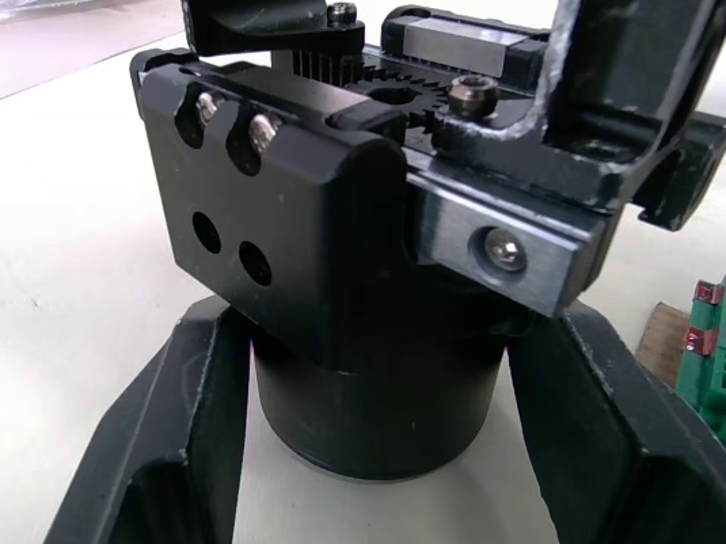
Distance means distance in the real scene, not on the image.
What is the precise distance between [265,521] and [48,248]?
0.106 metres

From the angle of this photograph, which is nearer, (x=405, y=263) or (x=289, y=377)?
(x=405, y=263)

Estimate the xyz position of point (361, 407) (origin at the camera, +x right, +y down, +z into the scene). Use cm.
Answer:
(0.0, 2.0, 8.1)

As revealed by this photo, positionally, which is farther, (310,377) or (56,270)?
(56,270)

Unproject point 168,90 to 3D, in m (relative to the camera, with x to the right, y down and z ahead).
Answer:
(-0.024, -0.023, 0.065)

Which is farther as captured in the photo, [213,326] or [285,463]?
[285,463]

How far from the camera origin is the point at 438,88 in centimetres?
7.5

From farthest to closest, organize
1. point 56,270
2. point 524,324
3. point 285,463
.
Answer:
1. point 56,270
2. point 285,463
3. point 524,324

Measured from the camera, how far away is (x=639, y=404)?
0.207 ft

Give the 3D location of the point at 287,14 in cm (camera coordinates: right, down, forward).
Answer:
(-1.2, -4.1, 8.3)

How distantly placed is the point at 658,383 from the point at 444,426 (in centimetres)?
3.2

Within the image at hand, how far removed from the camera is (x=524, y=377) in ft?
0.282

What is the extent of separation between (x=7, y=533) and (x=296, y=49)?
0.091 metres

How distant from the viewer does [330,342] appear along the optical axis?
0.206ft

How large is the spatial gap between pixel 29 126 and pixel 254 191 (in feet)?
0.693

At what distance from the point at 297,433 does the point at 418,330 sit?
0.113 ft

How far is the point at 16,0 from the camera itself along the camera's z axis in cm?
32.4

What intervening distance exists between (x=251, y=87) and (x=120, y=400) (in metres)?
0.042

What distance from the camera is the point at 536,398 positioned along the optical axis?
8.2cm

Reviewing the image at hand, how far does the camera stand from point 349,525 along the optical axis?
0.304 feet

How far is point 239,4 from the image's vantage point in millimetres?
78

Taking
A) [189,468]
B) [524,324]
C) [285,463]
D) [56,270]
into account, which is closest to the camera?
[189,468]

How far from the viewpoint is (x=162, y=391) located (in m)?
0.064
